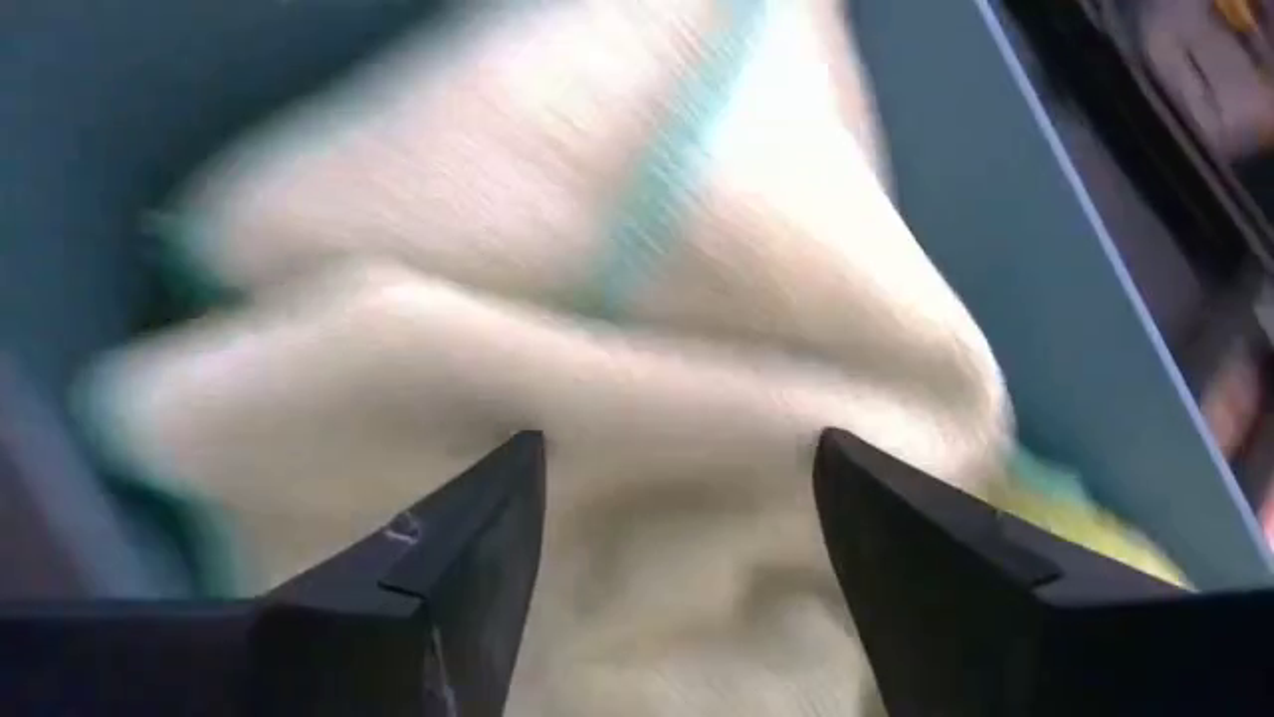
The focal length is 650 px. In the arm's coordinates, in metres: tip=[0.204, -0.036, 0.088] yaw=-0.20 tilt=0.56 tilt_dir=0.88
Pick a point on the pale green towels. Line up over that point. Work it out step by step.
Pale green towels: pixel (596, 399)
Going straight down, the gripper lands at: (690, 467)
Offset right in the image ≈ -0.017 m
Offset up in the image ≈ 0.011 m
Image right, in the arm's axes = (cos(yaw), sin(yaw)) = (cos(-0.20), sin(-0.20)) = (0.980, -0.199)
Image up, in the arm's axes = (-sin(yaw), cos(yaw)) = (0.199, 0.980)
Move = offset right × image right + offset up × image up = -0.017 × (0.980, -0.199) + 0.011 × (0.199, 0.980) = (-0.014, 0.014) m
Target = tip + move = (0.204, -0.036) + (-0.014, 0.014) = (0.190, -0.022) m
Distance to move = √((-0.014)² + 0.014²) = 0.01980 m
Lined up to begin with (within 0.02 m)? 0.01980 < 0.02, so yes
